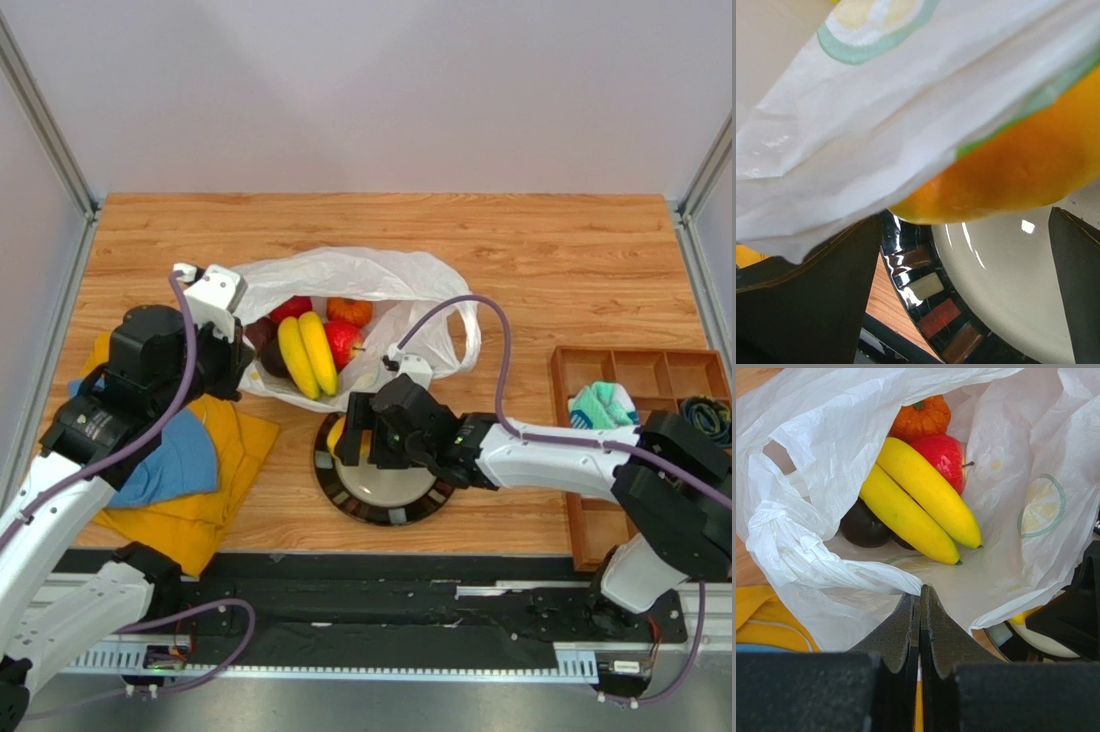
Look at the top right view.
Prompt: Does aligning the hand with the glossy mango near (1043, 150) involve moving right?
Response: yes

